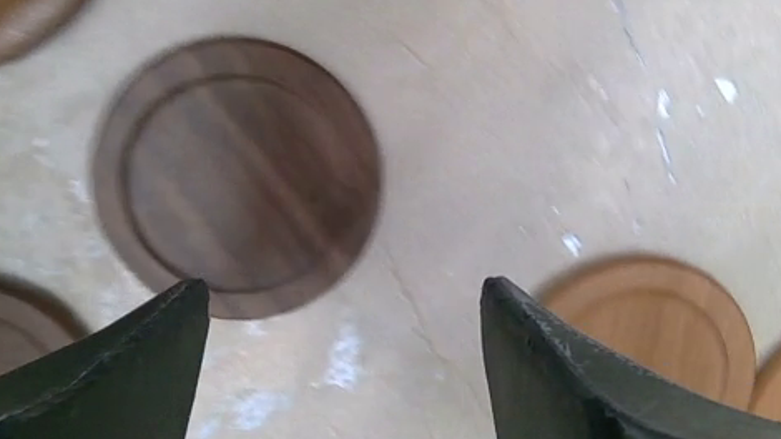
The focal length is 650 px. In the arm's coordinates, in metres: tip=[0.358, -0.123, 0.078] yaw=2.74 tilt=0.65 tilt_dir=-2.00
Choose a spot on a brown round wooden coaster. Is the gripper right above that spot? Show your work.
Brown round wooden coaster: at (663, 313)
Spot straight below the gripper: (346, 228)
Gap right in the image ≈ 0.110 m
Gap up in the image ≈ -0.033 m
Image right, in the arm's axes = (cos(yaw), sin(yaw)) = (cos(2.74), sin(2.74)) = (-0.920, 0.391)
Image up, in the arm's axes = (-sin(yaw), cos(yaw)) = (-0.391, -0.920)
Move = gap right × image right + gap up × image up = 0.110 × (-0.920, 0.391) + (-0.033) × (-0.391, -0.920) = (-0.088, 0.073) m
Goal = tip + move = (0.358, -0.123) + (-0.088, 0.073) = (0.270, -0.050) m
Distance to move = √((-0.088)² + 0.073²) = 0.114 m
Lined up (within 0.02 m)? 0.114 ≥ 0.02, so no
